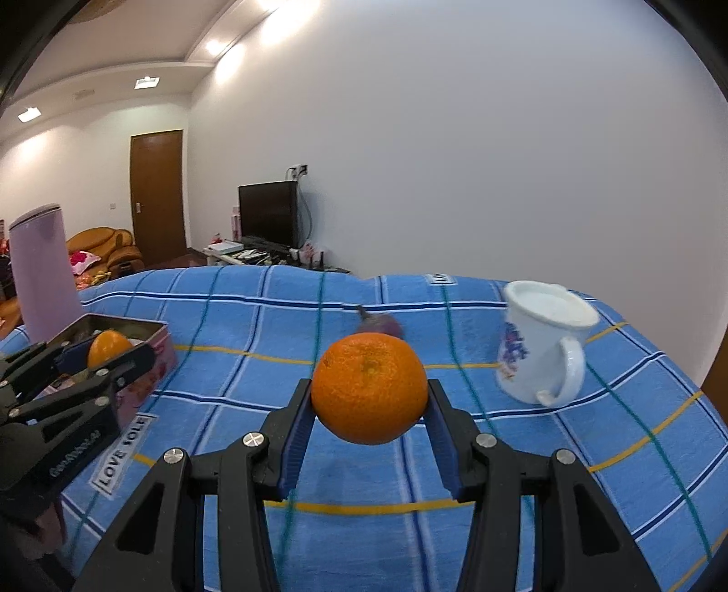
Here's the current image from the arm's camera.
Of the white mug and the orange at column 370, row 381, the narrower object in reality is the orange.
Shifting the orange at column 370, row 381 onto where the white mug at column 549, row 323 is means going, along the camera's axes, 6 inches right, 1 inch up and 4 inches forward.
